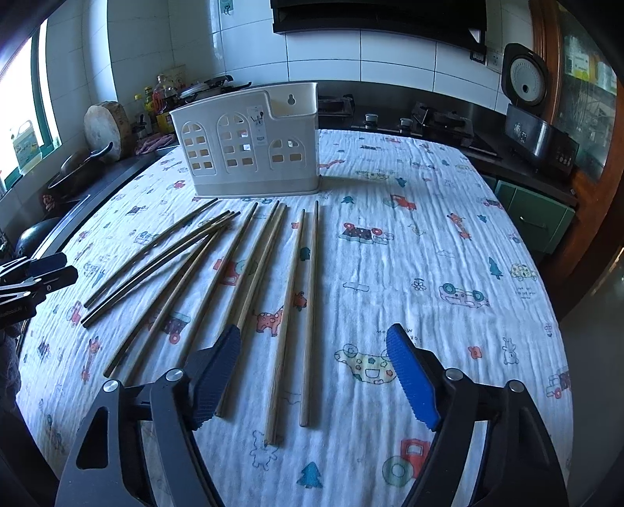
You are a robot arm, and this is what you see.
Query: Tell me the distance from the viewpoint to the holder at (249, 148). In centimetres, please.
Result: 26.4cm
Query: For this image, is the camera closer to the spot at (474, 128) or not, when compared with the spot at (304, 121)? (yes/no)
Result: no
Query: Where along the depth axis is the spot at (447, 199), counting from the camera in centimetres?
Result: 29.9cm
Query: How far is the spot at (304, 121) located from the holder at (249, 148) in centimetres?
Result: 7.5cm
Query: How far is the spot at (256, 167) from me, looking through this camera in centimetres?
Result: 28.4cm
